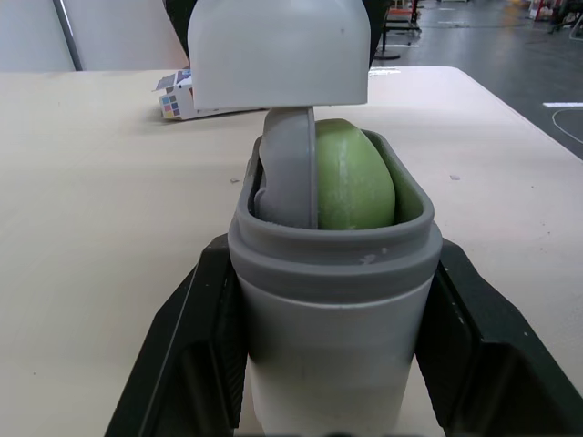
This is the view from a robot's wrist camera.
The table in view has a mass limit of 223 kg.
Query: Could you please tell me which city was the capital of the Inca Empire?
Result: Cusco
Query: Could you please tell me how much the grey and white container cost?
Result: Can't tell from the photo.
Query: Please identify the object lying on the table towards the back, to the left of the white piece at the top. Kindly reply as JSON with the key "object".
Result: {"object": "small printed box"}
Query: Of the two, pixel column 183, row 81 and pixel column 261, row 102, which one is farther back?
Result: pixel column 183, row 81
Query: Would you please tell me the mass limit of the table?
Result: The table's mass limit is 223 kg.
Query: How far is pixel column 201, row 303 from the grey soap case @ column 332, row 300 (inches)? Number only.
Result: 0.9
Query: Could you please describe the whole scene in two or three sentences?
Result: A grey and white container with a rounded green object inside stands on a pale tabletop, between the black fingers of a gripper. A white piece hangs just above its opening, and a small printed box lies further back on the table. Beyond the table is a dark grey floor with some equipment in the distance.
